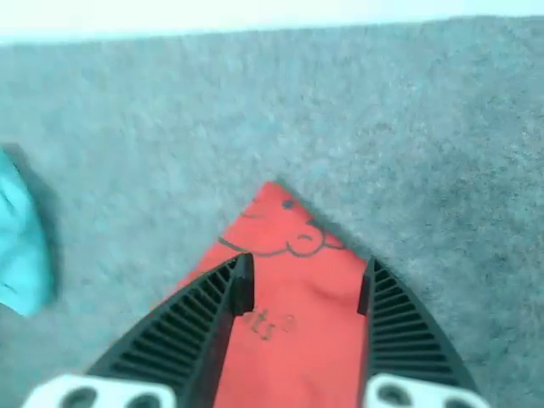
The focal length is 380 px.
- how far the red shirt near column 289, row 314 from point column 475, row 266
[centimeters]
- My estimate is 13.2 centimeters.
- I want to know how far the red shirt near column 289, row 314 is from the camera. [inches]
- Roughly 10.5 inches from the viewpoint.
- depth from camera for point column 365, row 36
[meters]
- Roughly 0.319 meters from the viewpoint.
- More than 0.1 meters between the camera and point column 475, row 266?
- Yes.
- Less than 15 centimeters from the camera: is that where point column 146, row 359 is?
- Yes.
